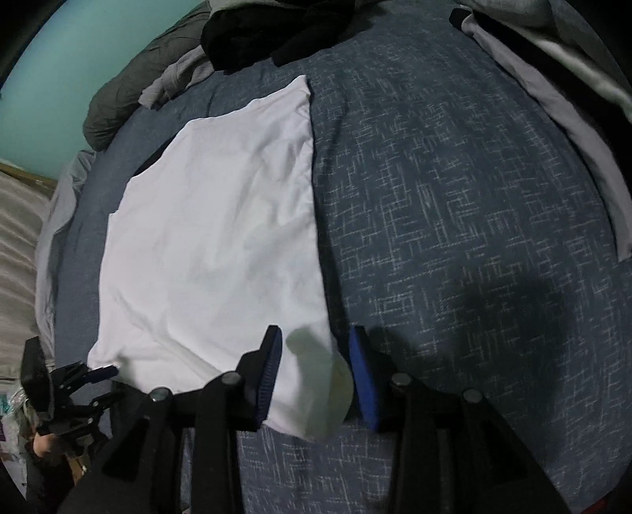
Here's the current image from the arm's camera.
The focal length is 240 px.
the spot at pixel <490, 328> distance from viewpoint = 108 mm
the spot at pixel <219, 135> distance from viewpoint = 256 mm
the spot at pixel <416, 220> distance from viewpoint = 145 mm
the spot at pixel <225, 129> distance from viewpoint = 257 mm
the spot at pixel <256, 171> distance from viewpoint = 212 mm
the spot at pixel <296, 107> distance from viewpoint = 217 mm
